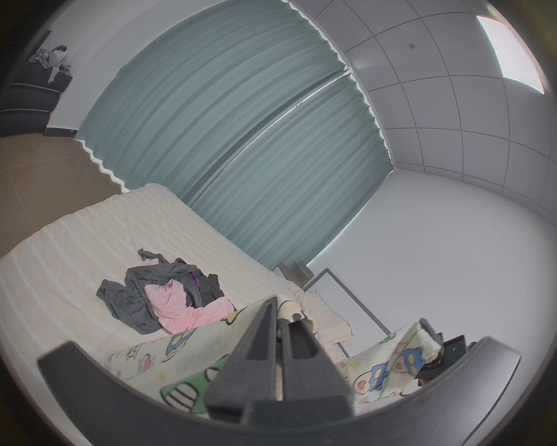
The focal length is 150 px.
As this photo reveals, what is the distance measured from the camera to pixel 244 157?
137.6cm

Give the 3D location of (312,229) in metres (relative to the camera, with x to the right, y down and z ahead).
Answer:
(0.468, 0.092, 1.988)

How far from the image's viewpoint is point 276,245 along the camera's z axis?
188.2 cm

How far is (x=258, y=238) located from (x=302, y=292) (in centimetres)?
78.4

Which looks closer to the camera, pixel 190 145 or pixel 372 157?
pixel 190 145

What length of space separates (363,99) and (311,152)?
120.8 cm

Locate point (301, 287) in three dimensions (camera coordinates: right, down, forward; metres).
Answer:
(0.327, 0.880, 1.954)

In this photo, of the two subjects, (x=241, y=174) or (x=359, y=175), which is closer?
(x=241, y=174)

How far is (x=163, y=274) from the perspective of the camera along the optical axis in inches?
15.77

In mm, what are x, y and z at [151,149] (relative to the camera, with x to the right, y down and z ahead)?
(-1190, -698, 1066)

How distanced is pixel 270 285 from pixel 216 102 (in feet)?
5.746

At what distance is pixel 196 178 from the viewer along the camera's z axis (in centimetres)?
130.2

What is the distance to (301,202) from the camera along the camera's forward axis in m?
1.775

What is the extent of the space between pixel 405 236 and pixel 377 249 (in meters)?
0.371

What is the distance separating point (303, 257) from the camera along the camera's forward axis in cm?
215.8

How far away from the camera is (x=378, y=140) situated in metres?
1.825

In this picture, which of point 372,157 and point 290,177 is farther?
point 372,157

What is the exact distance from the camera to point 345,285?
156.1cm

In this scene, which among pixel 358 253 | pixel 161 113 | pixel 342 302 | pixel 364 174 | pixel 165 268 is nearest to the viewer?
pixel 165 268

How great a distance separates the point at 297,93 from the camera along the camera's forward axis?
1270 mm

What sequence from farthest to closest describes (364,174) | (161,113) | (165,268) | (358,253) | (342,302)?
(364,174) > (358,253) > (342,302) > (161,113) > (165,268)

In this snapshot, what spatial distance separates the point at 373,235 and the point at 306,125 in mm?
1562

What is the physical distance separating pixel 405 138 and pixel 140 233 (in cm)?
288.1
